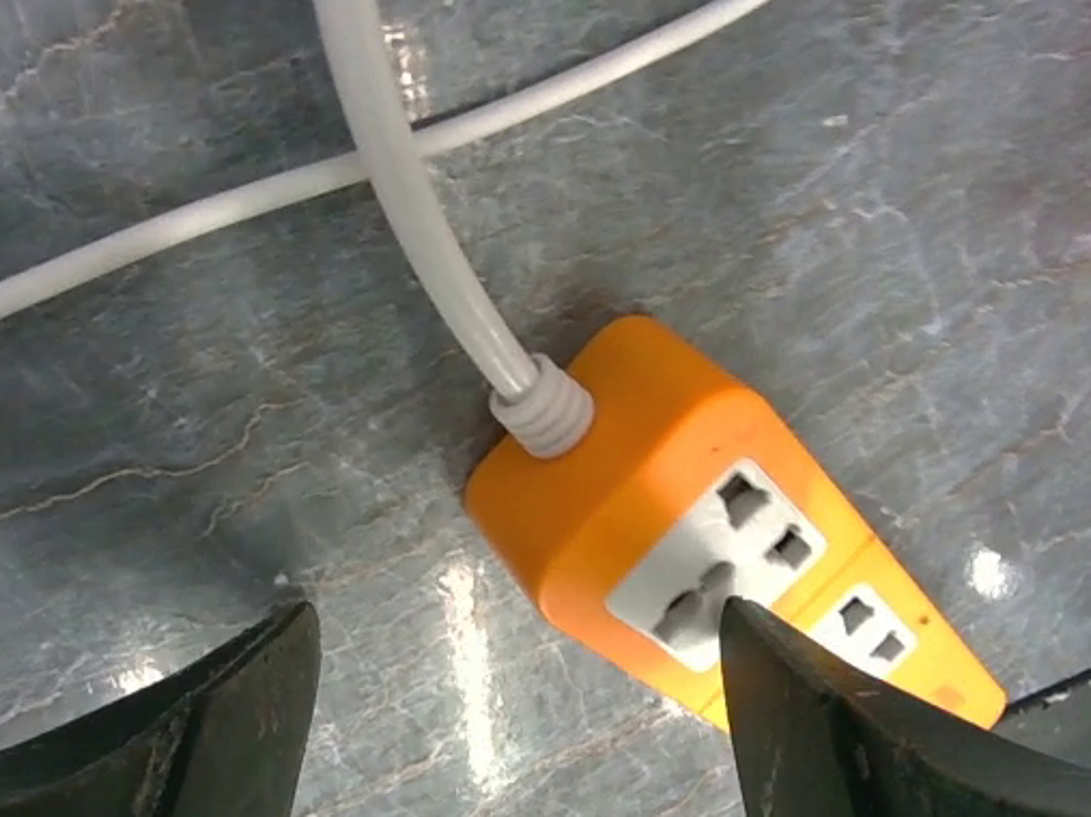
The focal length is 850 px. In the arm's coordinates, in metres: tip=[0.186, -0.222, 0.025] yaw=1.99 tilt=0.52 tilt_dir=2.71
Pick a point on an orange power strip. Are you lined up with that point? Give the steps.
Orange power strip: pixel (689, 504)
Going straight down, the gripper lands at: (479, 569)
Offset right in the image ~ 0.025 m
Offset up in the image ~ 0.026 m
Image right, in the arm's axes = (cos(yaw), sin(yaw)) = (cos(1.99), sin(1.99)) = (-0.407, 0.913)
Image up, in the arm's axes = (-sin(yaw), cos(yaw)) = (-0.913, -0.407)
Move = offset right * image right + offset up * image up = 0.025 * (-0.407, 0.913) + 0.026 * (-0.913, -0.407) = (-0.034, 0.012) m
Goal = tip + move = (0.186, -0.222) + (-0.034, 0.012) = (0.152, -0.210) m
Distance to move = sqrt((-0.034)**2 + 0.012**2) = 0.036 m
Lined up (within 0.02 m)? 0.036 >= 0.02, so no
